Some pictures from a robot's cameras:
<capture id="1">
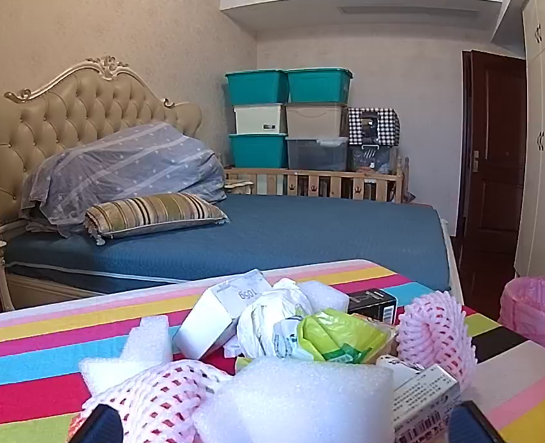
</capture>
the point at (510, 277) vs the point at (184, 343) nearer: The point at (184, 343)
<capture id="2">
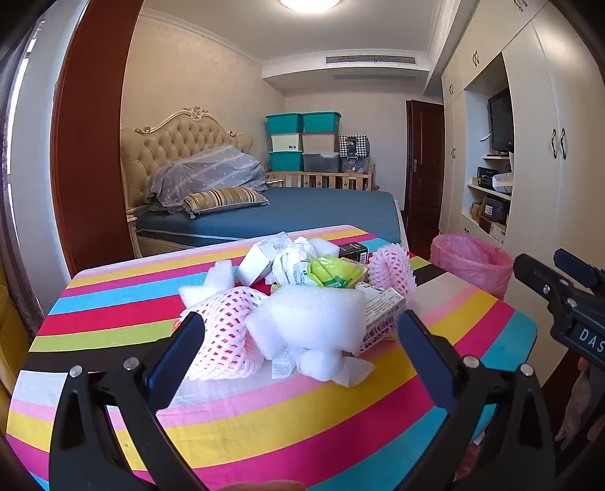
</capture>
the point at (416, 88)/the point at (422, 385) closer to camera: The point at (422, 385)
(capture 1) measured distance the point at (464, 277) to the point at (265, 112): 2.37 m
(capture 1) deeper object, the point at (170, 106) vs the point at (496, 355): The point at (170, 106)
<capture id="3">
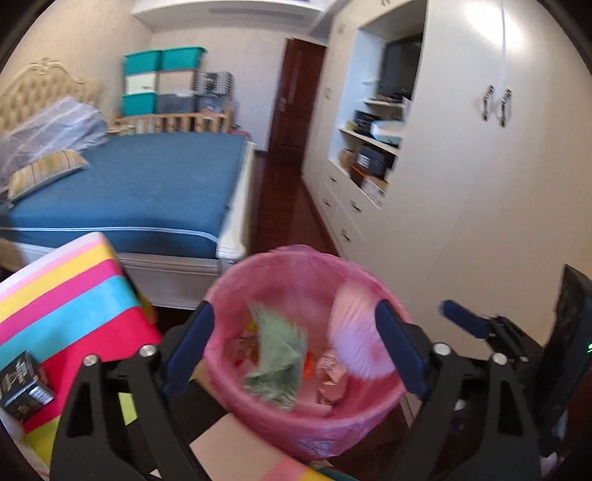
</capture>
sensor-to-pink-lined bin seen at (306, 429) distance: 0.13 m
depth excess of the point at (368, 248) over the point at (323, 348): 0.83 m
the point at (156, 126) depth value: 2.41 m
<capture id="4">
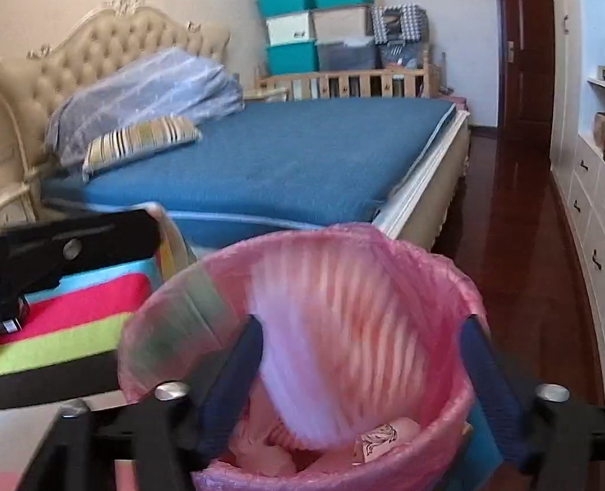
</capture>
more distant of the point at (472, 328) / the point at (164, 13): The point at (164, 13)
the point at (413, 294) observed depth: 0.27 m
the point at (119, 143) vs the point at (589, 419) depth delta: 1.28 m
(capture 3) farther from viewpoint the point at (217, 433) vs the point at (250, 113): The point at (250, 113)
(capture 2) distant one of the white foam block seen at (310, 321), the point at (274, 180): The point at (274, 180)
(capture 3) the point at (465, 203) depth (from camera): 0.56 m
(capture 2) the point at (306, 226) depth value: 1.15 m
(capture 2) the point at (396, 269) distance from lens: 0.30 m
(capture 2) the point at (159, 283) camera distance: 0.37 m
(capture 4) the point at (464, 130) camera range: 1.85 m
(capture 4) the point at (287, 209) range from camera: 0.80 m
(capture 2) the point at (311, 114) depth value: 3.22 m
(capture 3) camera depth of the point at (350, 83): 1.53 m
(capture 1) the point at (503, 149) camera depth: 3.53 m
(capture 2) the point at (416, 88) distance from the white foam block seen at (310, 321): 4.66 m
